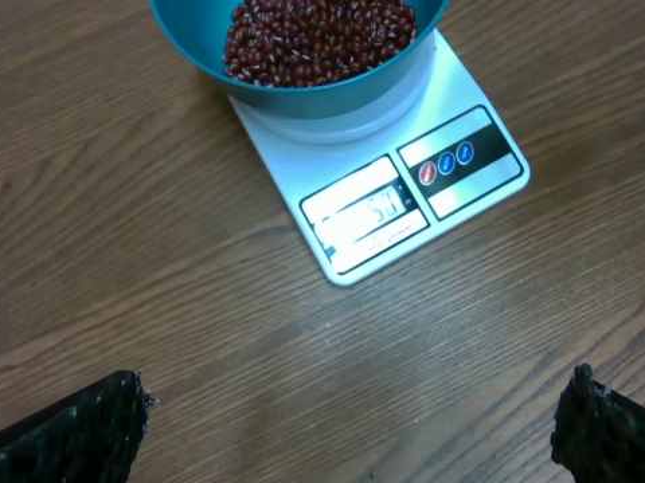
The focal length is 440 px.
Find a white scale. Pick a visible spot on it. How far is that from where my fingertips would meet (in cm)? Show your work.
Where the fingertips would meet: pixel (352, 397), depth ≈ 9.5 cm
White scale: pixel (387, 172), depth ≈ 28.4 cm
Ahead = object depth - fingertip depth = 28.4 - 9.5 = 18.9 cm
Right of the fingertips ≈ 2.1 cm
Down from the fingertips ≈ -8.0 cm
Total distance = √(ahead² + right² + down²) = √(18.9² + 2.1² + (-8.0)²) = 20.6 cm
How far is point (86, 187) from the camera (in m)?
0.31
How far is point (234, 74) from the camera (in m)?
0.28
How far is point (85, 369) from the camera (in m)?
0.28
